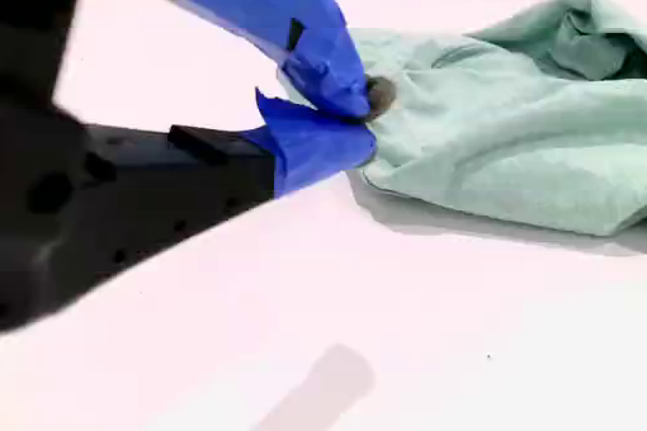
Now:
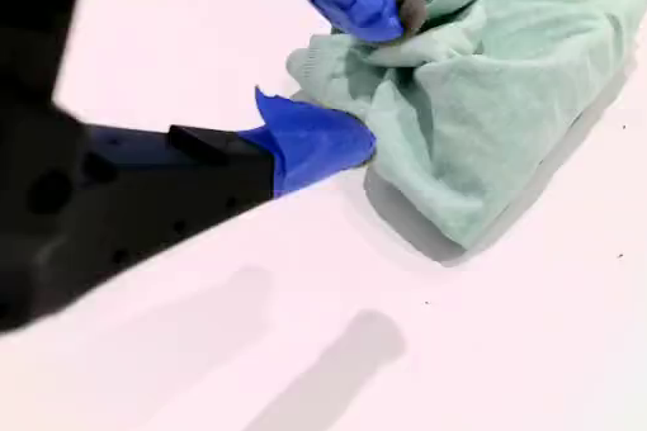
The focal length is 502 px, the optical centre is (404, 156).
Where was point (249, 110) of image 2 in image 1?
hidden
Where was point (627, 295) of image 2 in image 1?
out of view
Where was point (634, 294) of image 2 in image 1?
out of view
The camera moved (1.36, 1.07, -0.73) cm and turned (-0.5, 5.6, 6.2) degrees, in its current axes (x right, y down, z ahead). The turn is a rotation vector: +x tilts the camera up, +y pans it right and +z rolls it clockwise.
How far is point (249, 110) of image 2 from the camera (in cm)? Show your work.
In image 1: hidden, so can't triangulate
Depth by eye ≈ 33.1 cm
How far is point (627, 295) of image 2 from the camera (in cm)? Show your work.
In image 1: out of view, so can't triangulate
Depth by eye ≈ 17.7 cm
